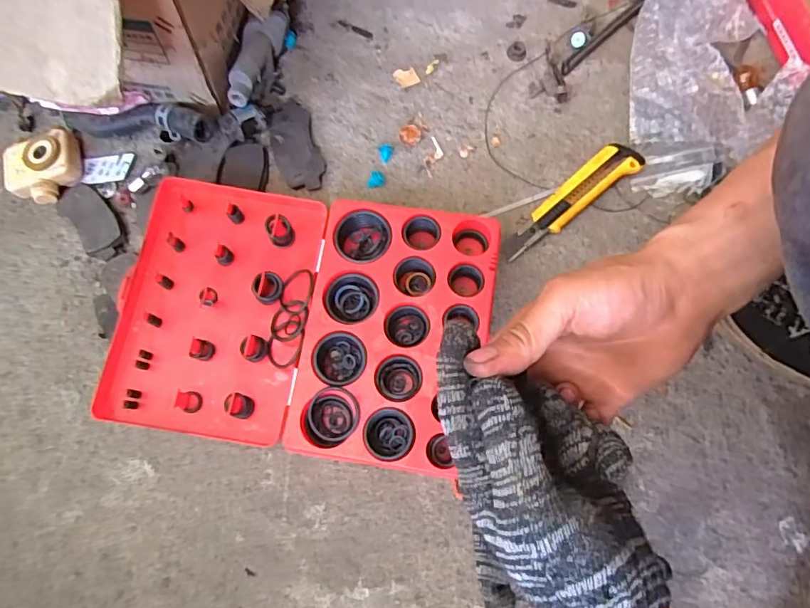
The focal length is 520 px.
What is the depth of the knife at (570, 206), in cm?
51.5
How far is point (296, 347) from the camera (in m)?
0.456
